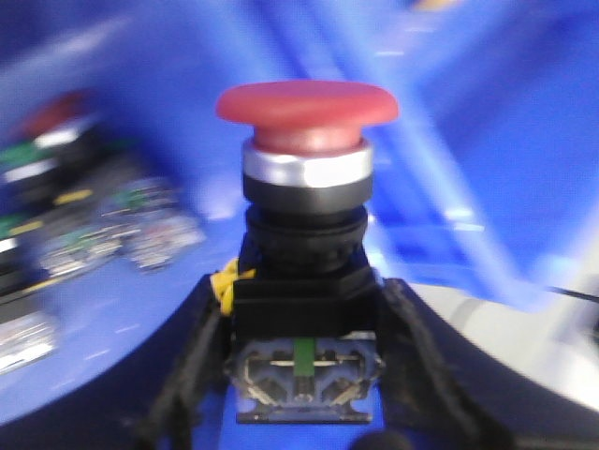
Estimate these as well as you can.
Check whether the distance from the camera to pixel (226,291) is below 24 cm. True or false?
True
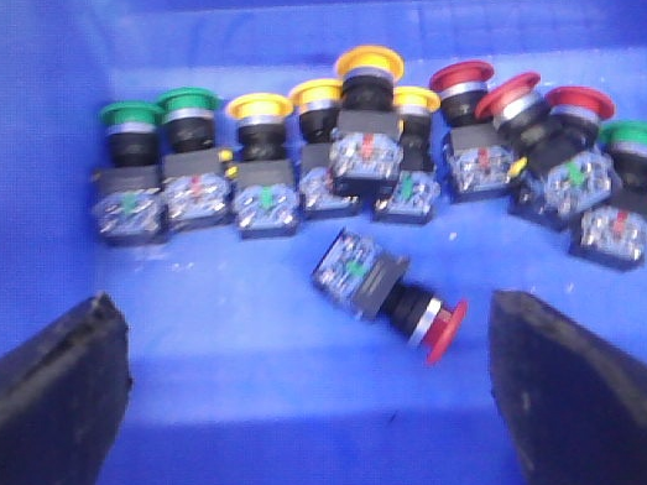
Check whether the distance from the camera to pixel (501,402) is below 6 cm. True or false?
False
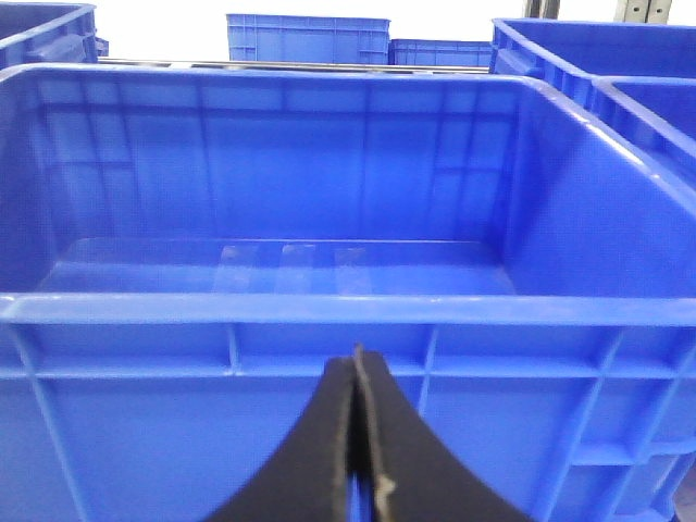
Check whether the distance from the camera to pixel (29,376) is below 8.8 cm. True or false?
False
